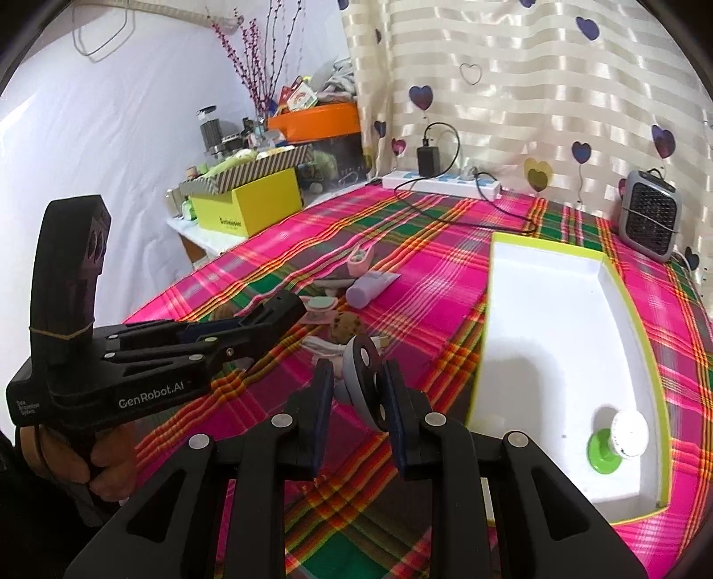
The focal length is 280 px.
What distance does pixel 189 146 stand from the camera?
81.2 cm

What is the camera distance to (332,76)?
1.577ft

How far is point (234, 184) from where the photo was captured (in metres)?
0.419

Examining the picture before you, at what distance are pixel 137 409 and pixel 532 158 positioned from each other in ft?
2.113

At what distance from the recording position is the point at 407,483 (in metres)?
0.130

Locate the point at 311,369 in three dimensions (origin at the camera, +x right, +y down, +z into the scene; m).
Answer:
(-0.034, 0.055, 0.211)

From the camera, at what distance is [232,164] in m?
0.463

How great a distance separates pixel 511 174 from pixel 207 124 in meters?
1.021

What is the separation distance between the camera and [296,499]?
5.07 inches

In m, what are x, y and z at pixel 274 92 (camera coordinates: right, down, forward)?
(-0.260, -0.676, 0.685)

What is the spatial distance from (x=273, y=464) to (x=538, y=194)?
24.34 inches

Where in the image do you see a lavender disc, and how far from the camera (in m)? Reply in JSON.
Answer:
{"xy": [366, 387], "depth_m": 0.108}

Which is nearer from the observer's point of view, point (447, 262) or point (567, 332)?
point (567, 332)

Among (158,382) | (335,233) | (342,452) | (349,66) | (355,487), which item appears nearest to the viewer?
(158,382)

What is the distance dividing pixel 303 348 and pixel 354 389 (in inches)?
5.19

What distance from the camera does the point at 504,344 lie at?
19.5cm

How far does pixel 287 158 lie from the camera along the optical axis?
474 mm

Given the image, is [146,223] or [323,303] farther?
[146,223]
